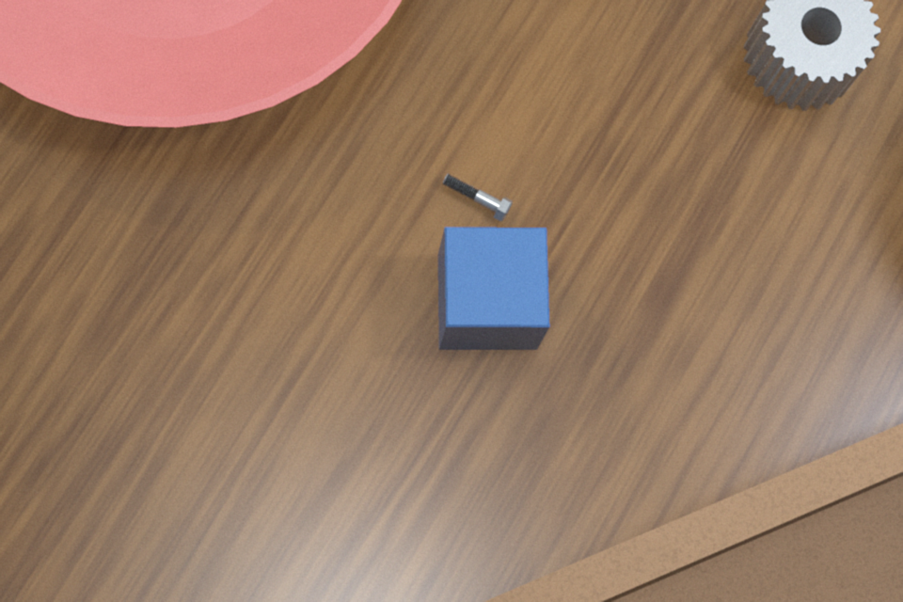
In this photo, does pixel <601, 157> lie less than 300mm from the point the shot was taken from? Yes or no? no
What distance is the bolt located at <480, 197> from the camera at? I'd say 498mm.
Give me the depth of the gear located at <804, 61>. 497mm, roughly.
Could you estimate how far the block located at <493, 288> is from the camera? It's about 467mm away.
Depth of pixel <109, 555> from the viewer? Approximately 468mm.
